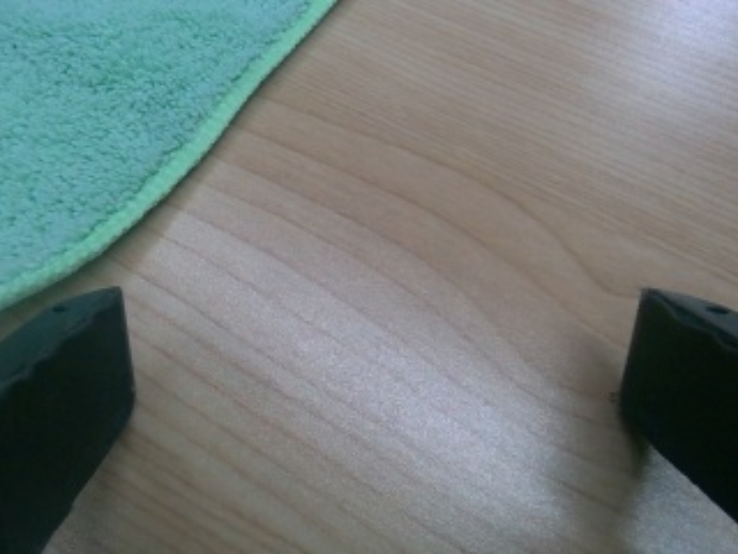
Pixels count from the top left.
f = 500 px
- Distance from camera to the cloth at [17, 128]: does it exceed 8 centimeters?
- yes
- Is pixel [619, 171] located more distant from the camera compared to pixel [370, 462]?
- yes
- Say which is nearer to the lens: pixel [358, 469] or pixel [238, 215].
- pixel [358, 469]
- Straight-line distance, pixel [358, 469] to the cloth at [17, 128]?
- approximately 11.7 centimeters
